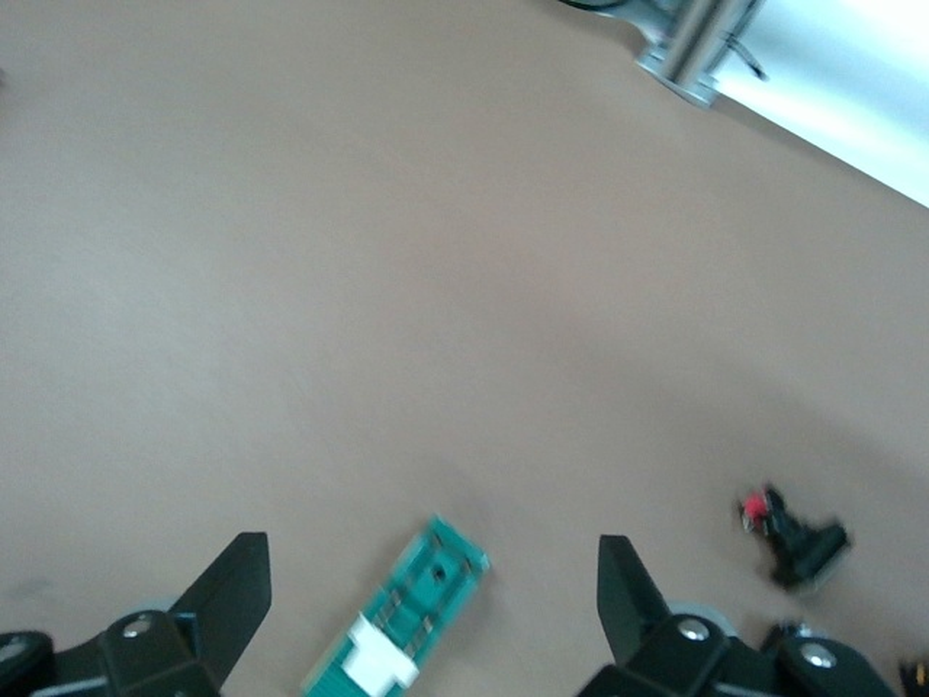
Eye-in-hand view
How would you describe where the load switch @ (399, 623) is, relative to the fingers, on all three gripper axes?
2.7 centimeters to the left / 9.5 centimeters down / 13.0 centimeters forward.
